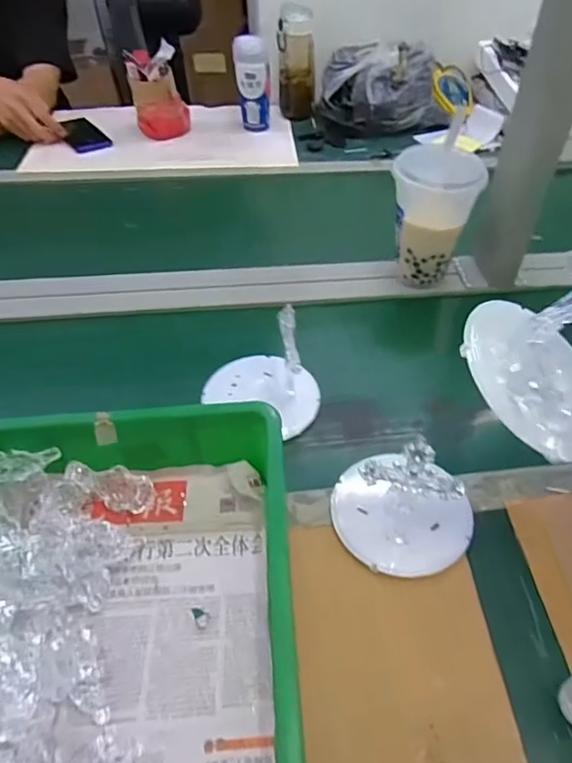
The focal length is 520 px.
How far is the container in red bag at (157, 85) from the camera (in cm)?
100.6
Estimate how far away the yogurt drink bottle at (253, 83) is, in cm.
105.7
